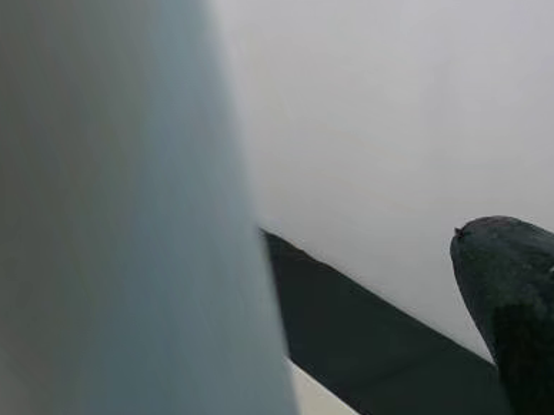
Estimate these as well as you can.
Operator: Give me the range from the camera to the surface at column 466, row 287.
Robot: I'd say 9.5 cm.
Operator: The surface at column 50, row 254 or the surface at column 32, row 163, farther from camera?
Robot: the surface at column 32, row 163
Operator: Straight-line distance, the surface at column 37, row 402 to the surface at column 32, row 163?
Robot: ~3.9 cm
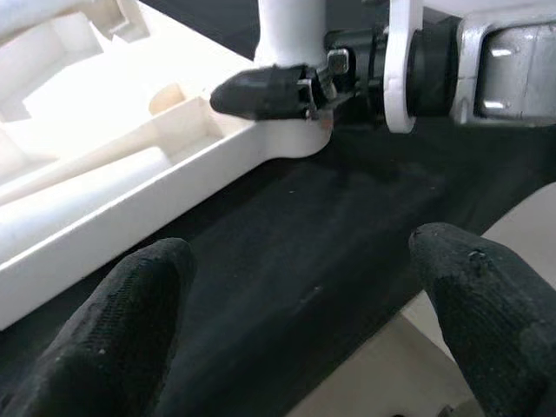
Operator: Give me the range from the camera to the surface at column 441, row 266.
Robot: I'd say 8.2 cm.
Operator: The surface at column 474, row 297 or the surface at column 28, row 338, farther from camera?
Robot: the surface at column 28, row 338
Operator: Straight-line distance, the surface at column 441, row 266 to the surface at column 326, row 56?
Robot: ~16.6 cm
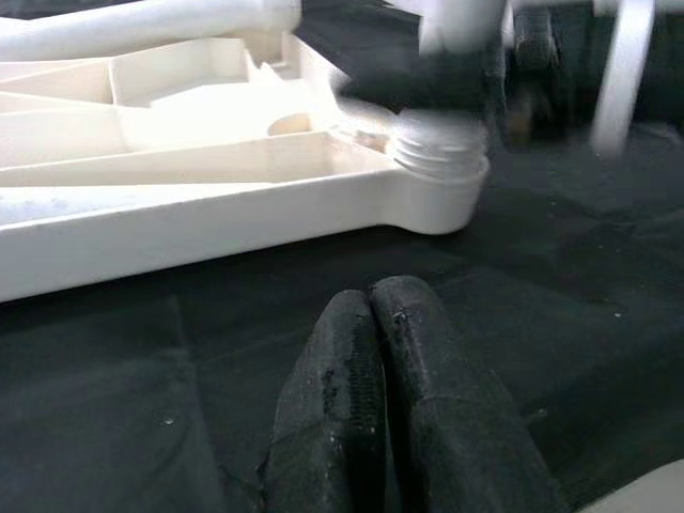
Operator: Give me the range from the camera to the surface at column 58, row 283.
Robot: I'd say 18.5 cm.
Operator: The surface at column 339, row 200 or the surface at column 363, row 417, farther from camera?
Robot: the surface at column 339, row 200
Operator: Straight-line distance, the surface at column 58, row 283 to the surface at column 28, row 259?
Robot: ~1.6 cm
